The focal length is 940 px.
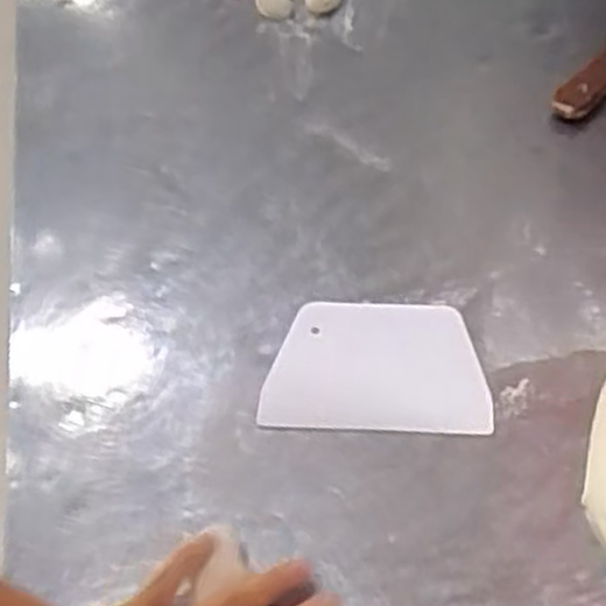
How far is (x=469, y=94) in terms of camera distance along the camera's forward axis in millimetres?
805

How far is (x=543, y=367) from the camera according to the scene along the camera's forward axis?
626 millimetres

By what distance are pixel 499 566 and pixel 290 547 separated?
0.122 metres

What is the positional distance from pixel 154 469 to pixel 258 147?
0.304 meters

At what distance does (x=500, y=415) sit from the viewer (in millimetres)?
604

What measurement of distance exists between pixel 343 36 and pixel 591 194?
0.979 ft

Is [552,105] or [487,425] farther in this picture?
[552,105]

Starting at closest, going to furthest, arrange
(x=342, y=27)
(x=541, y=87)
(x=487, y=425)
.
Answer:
(x=487, y=425) < (x=541, y=87) < (x=342, y=27)

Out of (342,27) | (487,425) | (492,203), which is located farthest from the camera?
(342,27)

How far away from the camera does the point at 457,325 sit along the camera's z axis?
2.127 ft

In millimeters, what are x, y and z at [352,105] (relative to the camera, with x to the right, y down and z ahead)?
(44, -175, 817)

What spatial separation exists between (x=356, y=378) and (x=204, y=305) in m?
0.127

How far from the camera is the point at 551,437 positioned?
0.593 m

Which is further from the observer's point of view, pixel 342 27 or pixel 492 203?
pixel 342 27

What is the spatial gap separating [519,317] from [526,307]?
1.1cm

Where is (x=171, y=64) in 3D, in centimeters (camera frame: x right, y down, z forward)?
(-12.6, -22.8, 88.7)

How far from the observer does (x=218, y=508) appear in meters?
0.582

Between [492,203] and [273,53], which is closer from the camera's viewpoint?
[492,203]

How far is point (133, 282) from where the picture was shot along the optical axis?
70.2 centimetres

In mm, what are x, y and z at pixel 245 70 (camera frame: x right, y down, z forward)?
(-53, -214, 851)

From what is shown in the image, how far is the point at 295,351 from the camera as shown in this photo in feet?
2.117

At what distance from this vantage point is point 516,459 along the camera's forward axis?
1.925 ft
